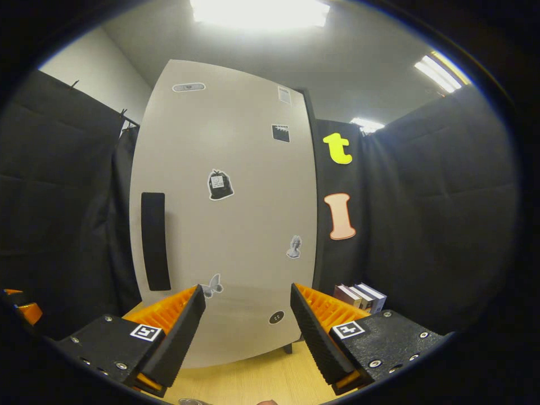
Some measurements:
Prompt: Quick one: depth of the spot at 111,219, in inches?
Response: Close to 30 inches.

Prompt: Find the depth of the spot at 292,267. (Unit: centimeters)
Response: About 35 centimeters.

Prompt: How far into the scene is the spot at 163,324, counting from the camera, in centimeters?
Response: 7 centimeters from the camera.

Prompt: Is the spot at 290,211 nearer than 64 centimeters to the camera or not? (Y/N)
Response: Y

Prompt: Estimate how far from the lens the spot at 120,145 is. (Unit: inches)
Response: Roughly 33 inches.

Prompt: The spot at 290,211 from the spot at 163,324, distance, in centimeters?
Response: The distance is about 31 centimeters.

